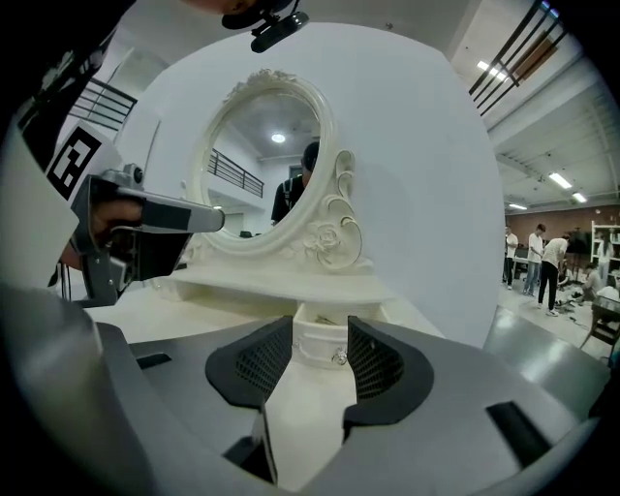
the surface at [374, 167] distance from viewpoint: 33 cm
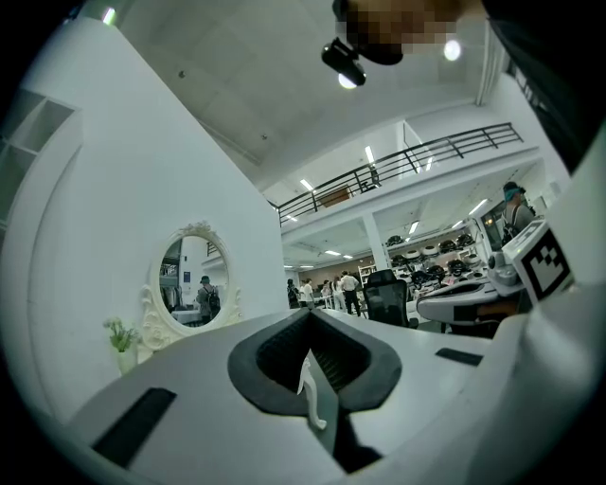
the surface at [289, 158] distance from viewpoint: 448 cm
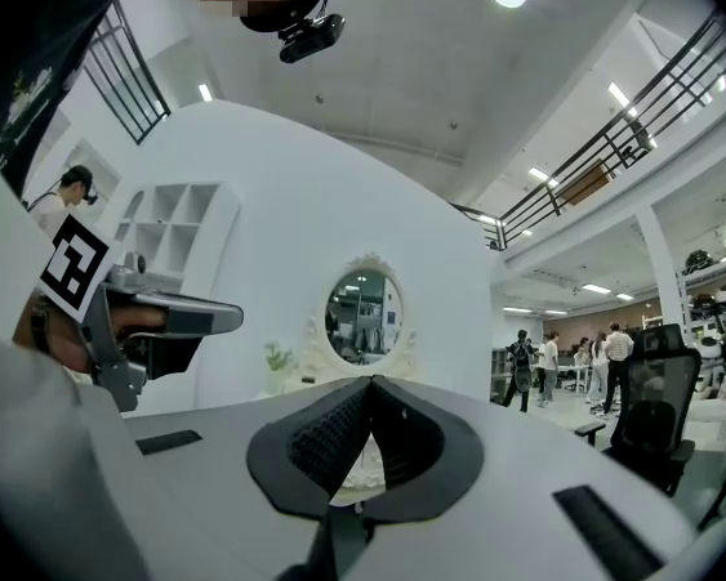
the surface at [480, 294] distance from viewpoint: 122 cm
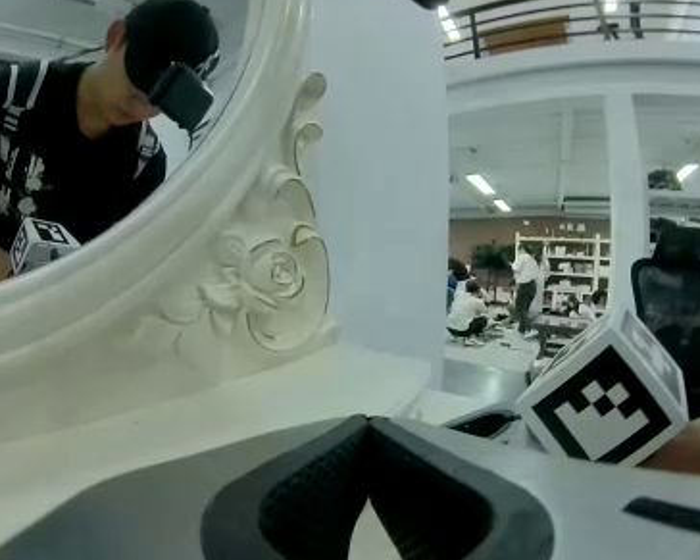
the surface at [525, 91] distance from viewpoint: 202 cm
